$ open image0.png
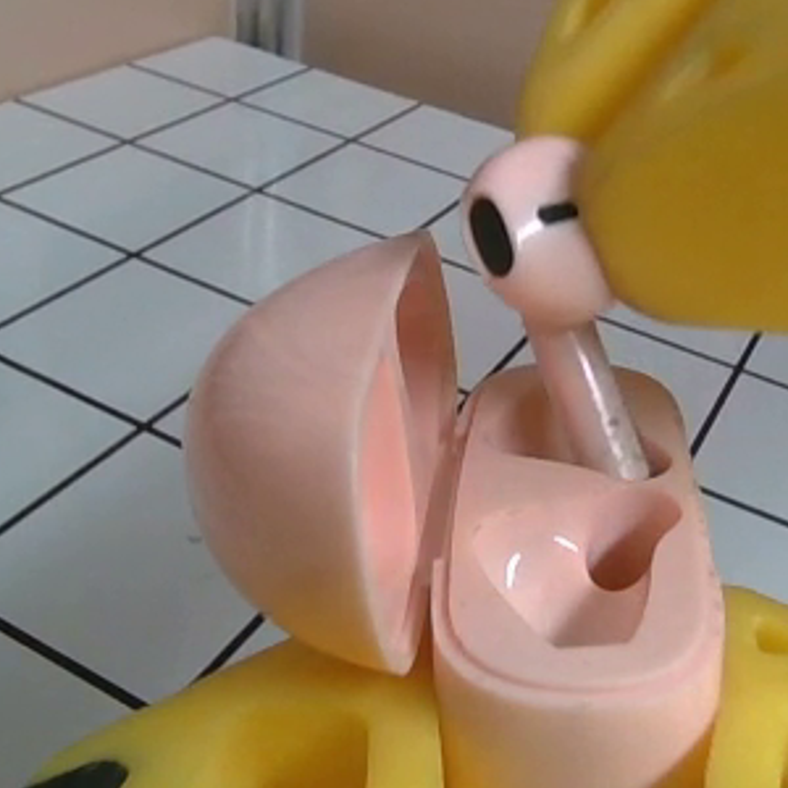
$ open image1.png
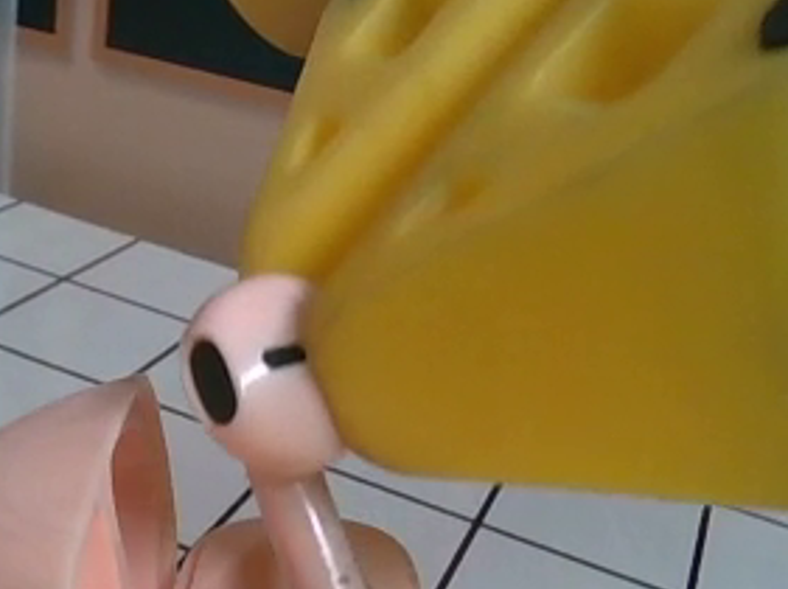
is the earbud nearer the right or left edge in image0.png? right
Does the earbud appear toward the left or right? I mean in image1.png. left
